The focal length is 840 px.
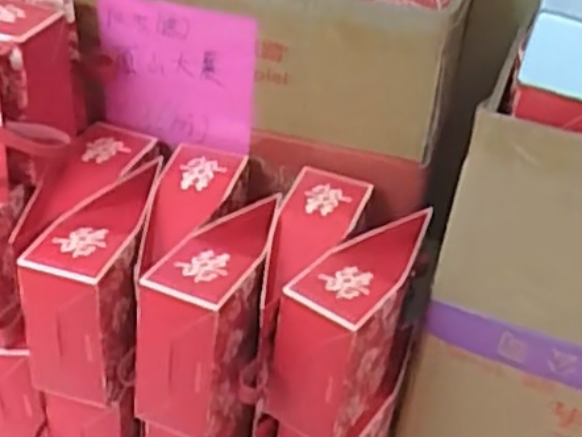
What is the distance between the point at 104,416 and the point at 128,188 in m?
0.20

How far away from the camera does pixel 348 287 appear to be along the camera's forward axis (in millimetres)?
658

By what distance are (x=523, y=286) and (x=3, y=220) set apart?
1.438 ft

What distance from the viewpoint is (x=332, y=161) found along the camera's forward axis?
2.532 feet

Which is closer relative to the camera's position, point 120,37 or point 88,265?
point 88,265

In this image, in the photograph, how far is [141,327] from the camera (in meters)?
0.65

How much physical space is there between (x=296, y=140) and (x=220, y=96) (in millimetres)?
83

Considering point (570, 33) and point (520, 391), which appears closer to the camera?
point (570, 33)

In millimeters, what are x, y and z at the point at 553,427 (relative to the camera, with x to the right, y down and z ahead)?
(235, 187, 749)

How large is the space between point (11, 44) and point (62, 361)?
0.26m

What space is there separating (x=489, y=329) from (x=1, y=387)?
1.495 ft

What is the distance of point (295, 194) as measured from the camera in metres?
0.74

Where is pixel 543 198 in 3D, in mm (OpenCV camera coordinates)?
(192, -15, 629)

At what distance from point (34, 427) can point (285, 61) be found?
1.375 feet

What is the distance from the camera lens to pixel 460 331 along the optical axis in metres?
0.73

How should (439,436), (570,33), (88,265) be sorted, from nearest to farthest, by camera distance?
1. (570,33)
2. (88,265)
3. (439,436)

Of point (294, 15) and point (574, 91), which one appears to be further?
point (294, 15)

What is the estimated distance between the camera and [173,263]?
2.158ft

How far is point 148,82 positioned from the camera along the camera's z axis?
0.80 m

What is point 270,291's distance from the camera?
65.3 cm

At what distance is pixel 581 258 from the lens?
0.64 m

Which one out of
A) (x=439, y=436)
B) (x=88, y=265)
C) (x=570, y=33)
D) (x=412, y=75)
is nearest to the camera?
(x=570, y=33)

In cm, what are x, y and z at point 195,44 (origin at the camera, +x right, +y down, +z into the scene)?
(-8.7, -15.9, 75.9)
